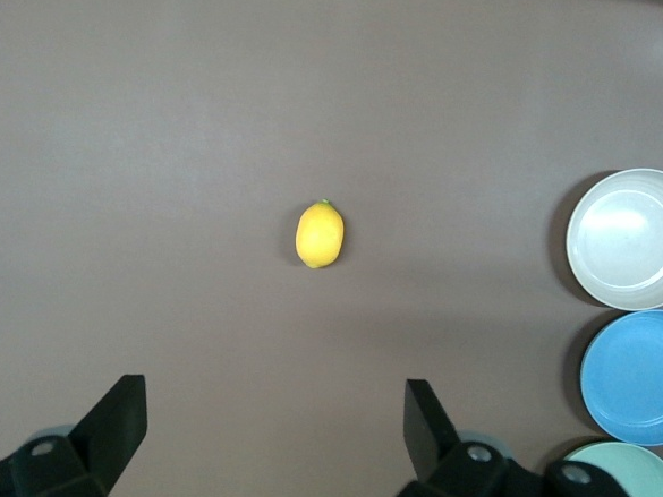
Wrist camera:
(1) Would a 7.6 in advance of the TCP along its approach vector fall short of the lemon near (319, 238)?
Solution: yes
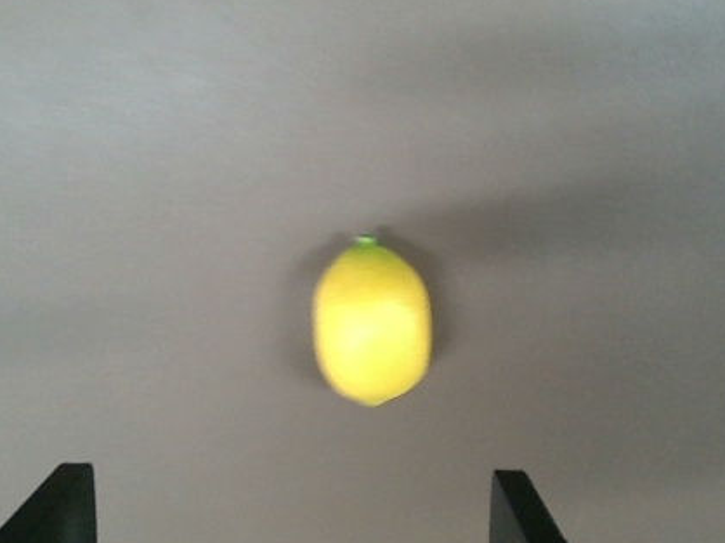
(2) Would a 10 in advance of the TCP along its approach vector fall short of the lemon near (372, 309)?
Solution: no
